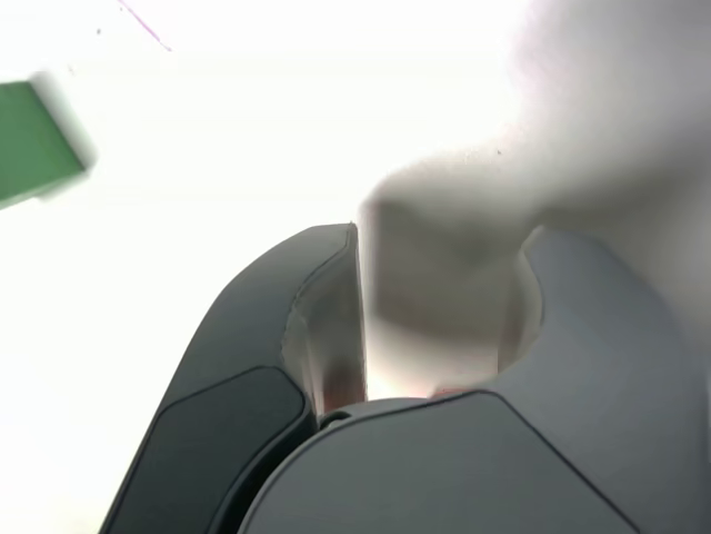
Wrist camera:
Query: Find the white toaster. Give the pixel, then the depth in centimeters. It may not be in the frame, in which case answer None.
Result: None
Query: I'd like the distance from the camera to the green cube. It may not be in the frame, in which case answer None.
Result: 17.4 cm.
